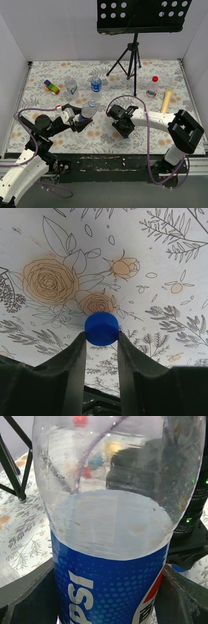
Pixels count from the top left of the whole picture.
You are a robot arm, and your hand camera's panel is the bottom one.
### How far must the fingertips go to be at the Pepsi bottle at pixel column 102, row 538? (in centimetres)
7.0 centimeters

